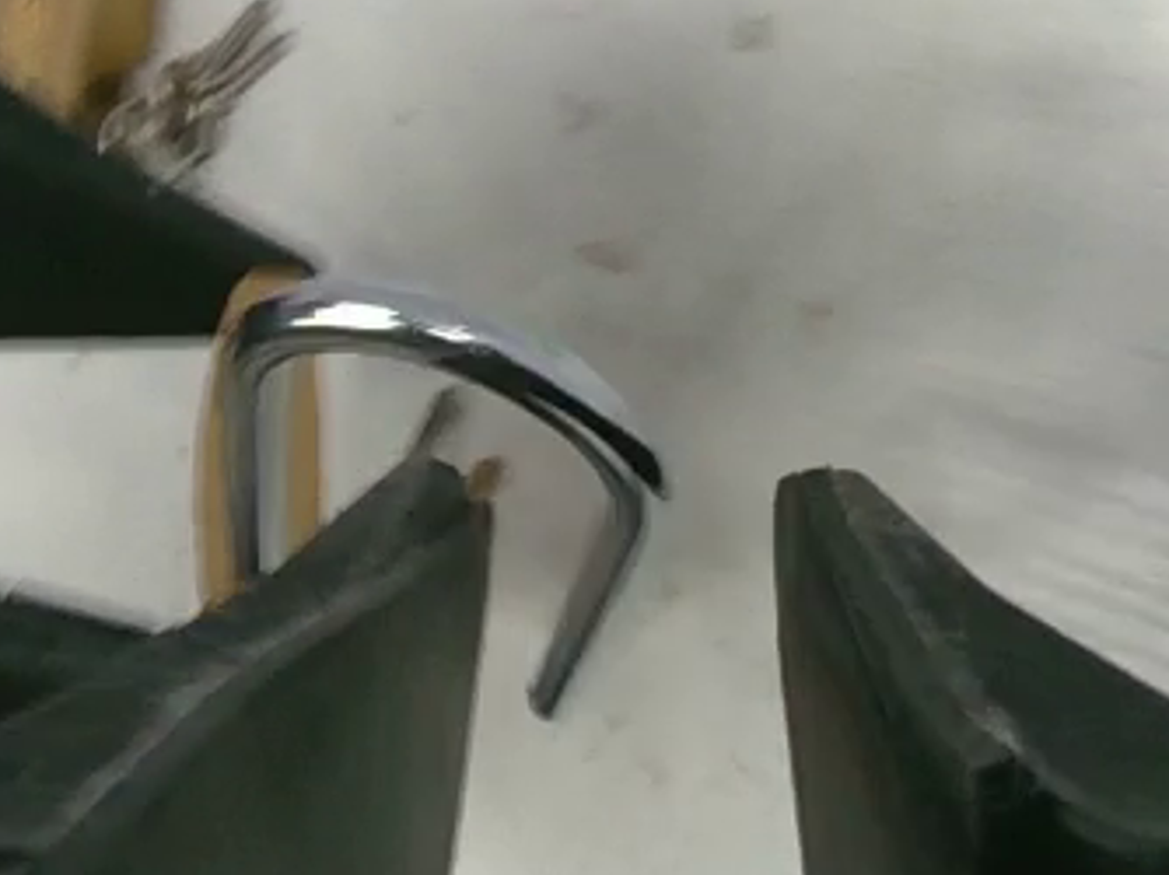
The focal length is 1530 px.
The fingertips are 69 mm off the table.
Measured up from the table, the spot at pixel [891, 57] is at 0 mm.
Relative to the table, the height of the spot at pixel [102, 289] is 66 mm.
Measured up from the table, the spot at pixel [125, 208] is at 70 mm.
